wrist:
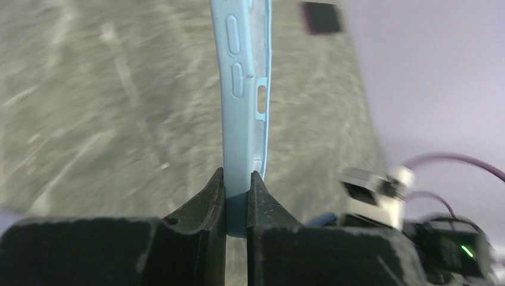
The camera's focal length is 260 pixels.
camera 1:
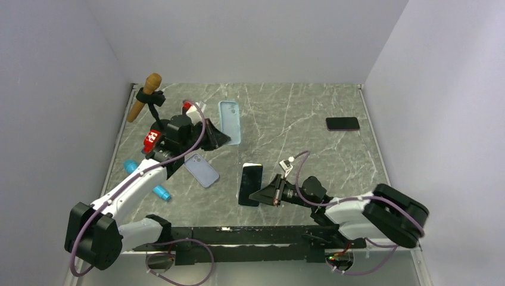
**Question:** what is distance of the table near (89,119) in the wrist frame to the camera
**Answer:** Around 26.6 centimetres

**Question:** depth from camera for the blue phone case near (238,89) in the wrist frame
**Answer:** Around 10.0 centimetres

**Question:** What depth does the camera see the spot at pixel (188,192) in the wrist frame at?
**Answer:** Around 32.9 centimetres

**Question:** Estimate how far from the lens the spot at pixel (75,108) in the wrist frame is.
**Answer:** Around 26.0 centimetres

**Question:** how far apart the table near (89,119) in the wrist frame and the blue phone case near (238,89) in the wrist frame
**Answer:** Around 23.4 centimetres

